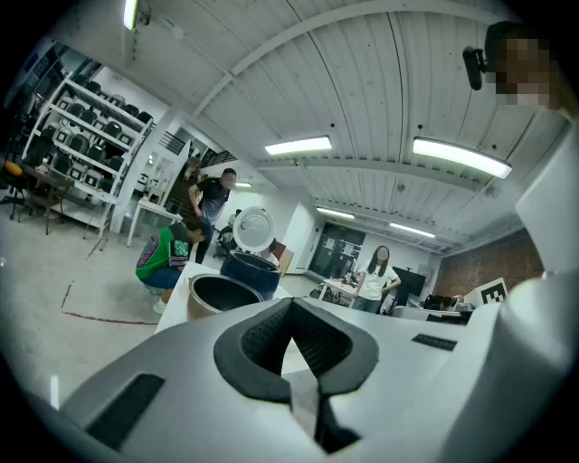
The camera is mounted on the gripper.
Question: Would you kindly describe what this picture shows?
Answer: A wide-angle view past a dark gripper shows round containers on a white surface, with several people, shelves and ceiling lights in a large room.

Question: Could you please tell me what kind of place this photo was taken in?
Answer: An indoor workshop or lab

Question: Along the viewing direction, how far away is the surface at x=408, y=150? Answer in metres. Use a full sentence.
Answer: The distance between the lens and the surface at x=408, y=150 is 1.41 metres.

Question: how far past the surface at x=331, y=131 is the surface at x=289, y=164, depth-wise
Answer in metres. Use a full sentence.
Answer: Behind the surface at x=331, y=131, at a greater camera distance, sits the surface at x=289, y=164, by 1.14 metres.

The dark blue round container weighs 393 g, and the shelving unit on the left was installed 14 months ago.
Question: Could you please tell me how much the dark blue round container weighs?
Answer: The dark blue round container weighs 393 g.

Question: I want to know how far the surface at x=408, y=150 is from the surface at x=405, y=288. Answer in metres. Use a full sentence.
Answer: The estimated distance from the surface at x=405, y=288 to the surface at x=408, y=150 is 4.18 metres.

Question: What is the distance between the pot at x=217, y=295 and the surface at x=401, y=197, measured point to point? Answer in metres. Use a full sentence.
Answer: In the real scene, the pot at x=217, y=295 and the surface at x=401, y=197 are separated by 3.50 metres, point to point.

